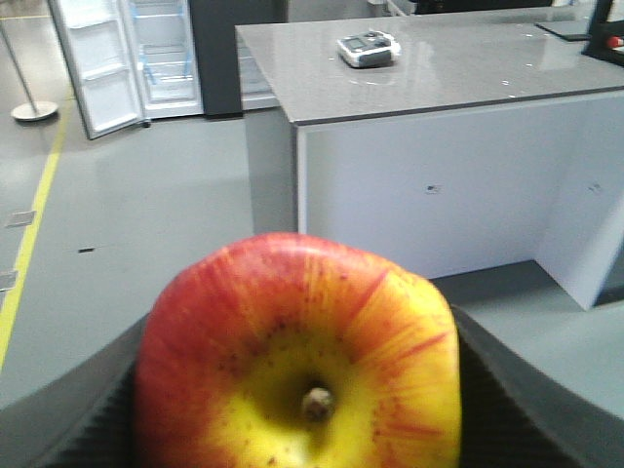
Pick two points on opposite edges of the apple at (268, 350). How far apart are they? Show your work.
Real size: about 6.0 cm
Endpoints: (139, 350), (457, 350)
Size in the image = 457 - 139 = 318 px
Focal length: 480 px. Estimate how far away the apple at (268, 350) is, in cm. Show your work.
Depth = focal length * real size / size in the image = 480 * 6.0 / 318 = 9.1 cm
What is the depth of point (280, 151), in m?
1.251
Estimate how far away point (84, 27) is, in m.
2.528
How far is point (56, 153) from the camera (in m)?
2.811
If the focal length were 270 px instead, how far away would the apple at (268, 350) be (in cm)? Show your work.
Depth = focal length * real size / size in the image = 270 * 6.0 / 318 = 5.1 cm
